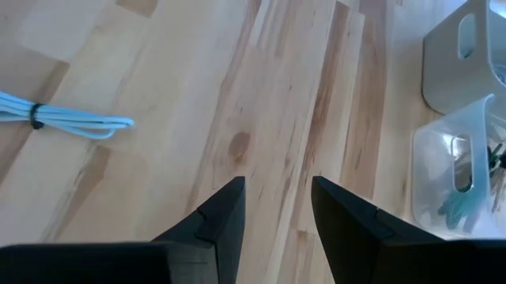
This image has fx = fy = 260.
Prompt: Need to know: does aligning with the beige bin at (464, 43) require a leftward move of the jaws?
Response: No

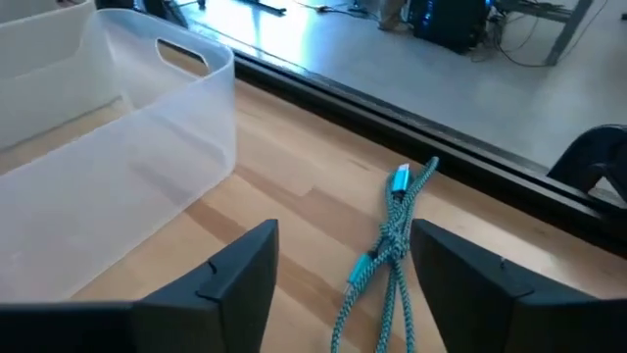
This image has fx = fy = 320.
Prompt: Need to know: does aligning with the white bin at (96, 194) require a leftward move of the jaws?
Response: Yes

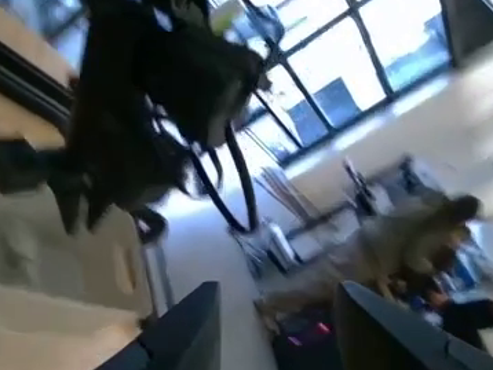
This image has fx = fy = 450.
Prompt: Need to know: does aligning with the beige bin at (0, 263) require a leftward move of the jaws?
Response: Yes

